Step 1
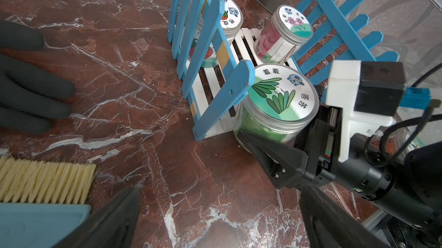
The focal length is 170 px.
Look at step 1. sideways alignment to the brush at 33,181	left: 0.19 m
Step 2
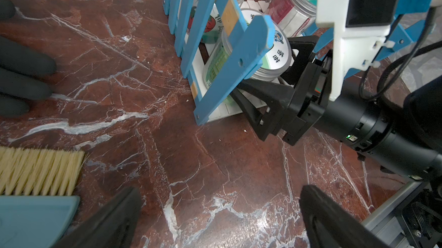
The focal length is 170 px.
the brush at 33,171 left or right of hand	left
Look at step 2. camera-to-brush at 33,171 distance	0.16 m
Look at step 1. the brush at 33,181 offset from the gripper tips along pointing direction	0.06 m
